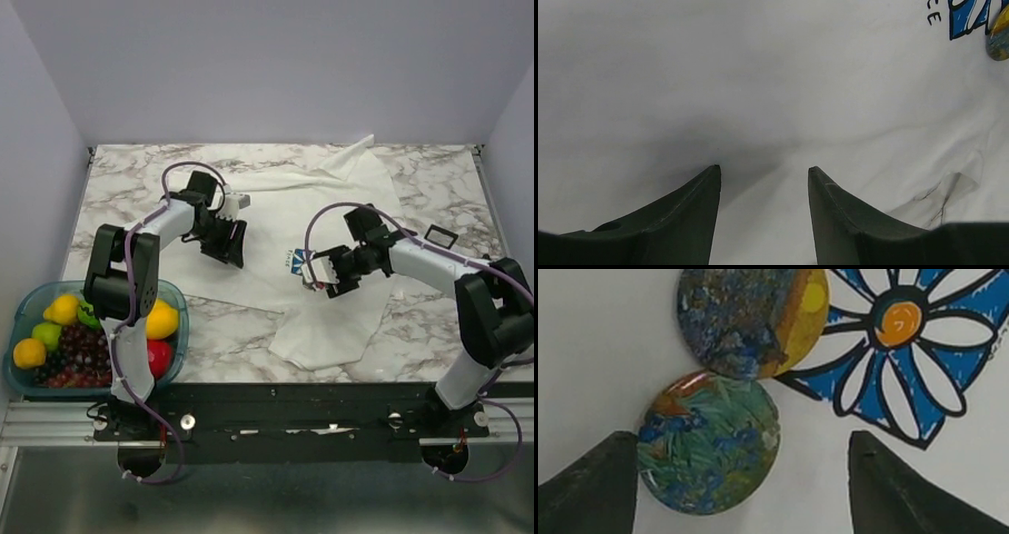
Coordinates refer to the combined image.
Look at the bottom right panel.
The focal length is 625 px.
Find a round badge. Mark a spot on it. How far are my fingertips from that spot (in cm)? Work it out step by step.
Where the fingertips would meet: pixel (740, 447), depth: about 14.9 cm
Round badge: pixel (708, 442), depth: about 17.8 cm
Ahead = object depth - fingertip depth = 17.8 - 14.9 = 2.9 cm
Right of the fingertips: about -1.0 cm
Down from the fingertips: about 0.3 cm
Total distance = sqrt(ahead^2 + right^2 + down^2) = sqrt(2.9^2 + (-1.0)^2 + 0.3^2) = 3.1 cm
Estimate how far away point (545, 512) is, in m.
0.095
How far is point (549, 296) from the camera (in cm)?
15.6
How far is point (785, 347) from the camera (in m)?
0.180
